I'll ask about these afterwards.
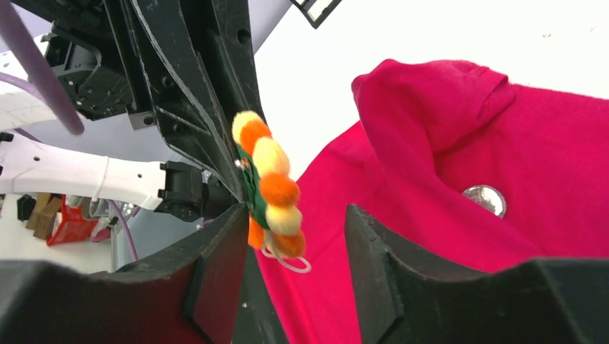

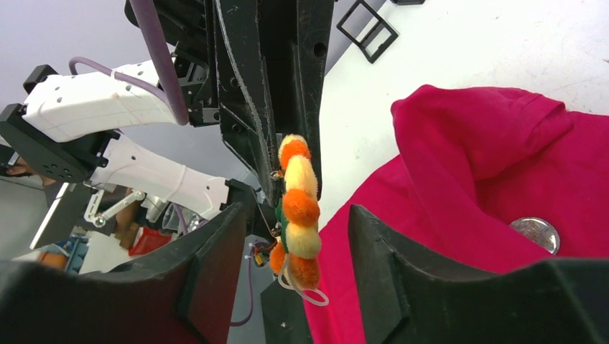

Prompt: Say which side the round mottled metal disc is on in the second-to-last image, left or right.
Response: Right

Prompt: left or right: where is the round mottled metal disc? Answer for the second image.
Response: Right

